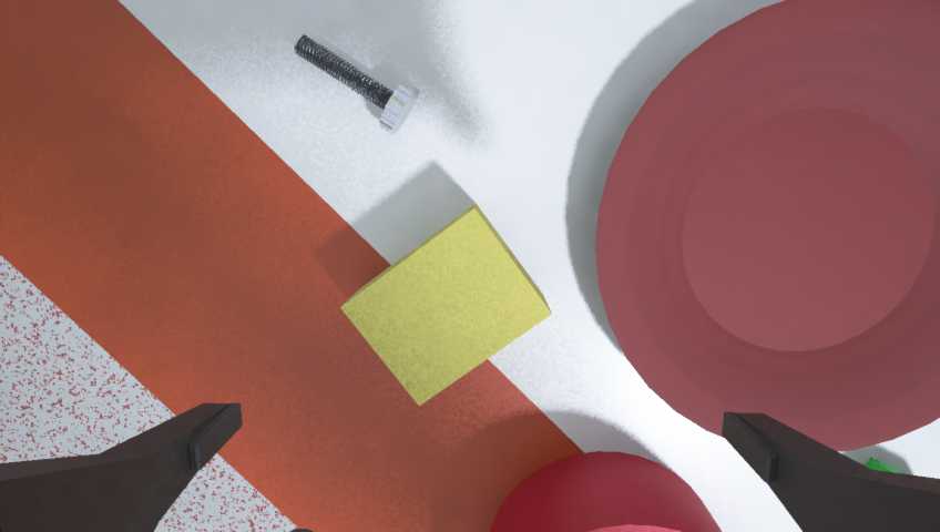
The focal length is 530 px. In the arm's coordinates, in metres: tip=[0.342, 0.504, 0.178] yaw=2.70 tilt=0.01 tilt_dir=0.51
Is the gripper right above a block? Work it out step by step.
Block: at (447, 305)
Going straight down, the gripper lands at: (482, 314)
Error right in the picture ≈ -0.013 m
Error up in the picture ≈ 0.004 m
Picture right, in the arm's axes = (cos(yaw), sin(yaw)) = (cos(2.70), sin(2.70)) = (-0.904, 0.427)
Picture up, in the arm's axes = (-sin(yaw), cos(yaw)) = (-0.427, -0.904)
Move = error right × picture right + error up × picture up = -0.013 × (-0.904, 0.427) + 0.004 × (-0.427, -0.904) = (0.010, -0.009) m
New position = tip + move = (0.342, 0.504) + (0.010, -0.009) = (0.352, 0.495) m
Distance to move = √(0.010² + (-0.009)²) = 0.013 m
Lined up (within 0.02 m)? 0.013 < 0.02, so yes
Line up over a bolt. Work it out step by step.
Bolt: at (361, 83)
Going straight down, the gripper lands at: (482, 314)
Error right in the picture ≈ -0.044 m
Error up in the picture ≈ 0.081 m
Picture right, in the arm's axes = (cos(yaw), sin(yaw)) = (cos(2.70), sin(2.70)) = (-0.904, 0.427)
Picture up, in the arm's axes = (-sin(yaw), cos(yaw)) = (-0.427, -0.904)
Move = error right × picture right + error up × picture up = -0.044 × (-0.904, 0.427) + 0.081 × (-0.427, -0.904) = (0.005, -0.092) m
New position = tip + move = (0.342, 0.504) + (0.005, -0.092) = (0.347, 0.412) m
Distance to move = √(0.005² + (-0.092)²) = 0.092 m
Lined up before the move (within 0.02 m)? 0.092 ≥ 0.02, so no
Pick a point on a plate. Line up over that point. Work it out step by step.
Plate: at (786, 224)
Going straight down, the gripper lands at: (482, 314)
Error right in the picture ≈ 0.117 m
Error up in the picture ≈ 0.031 m
Picture right, in the arm's axes = (cos(yaw), sin(yaw)) = (cos(2.70), sin(2.70)) = (-0.904, 0.427)
Picture up, in the arm's axes = (-sin(yaw), cos(yaw)) = (-0.427, -0.904)
Move = error right × picture right + error up × picture up = 0.117 × (-0.904, 0.427) + 0.031 × (-0.427, -0.904) = (-0.119, 0.022) m
New position = tip + move = (0.342, 0.504) + (-0.119, 0.022) = (0.223, 0.526) m
Distance to move = √((-0.119)² + 0.022²) = 0.121 m
Lined up before the move (within 0.02 m)? 0.121 ≥ 0.02, so no
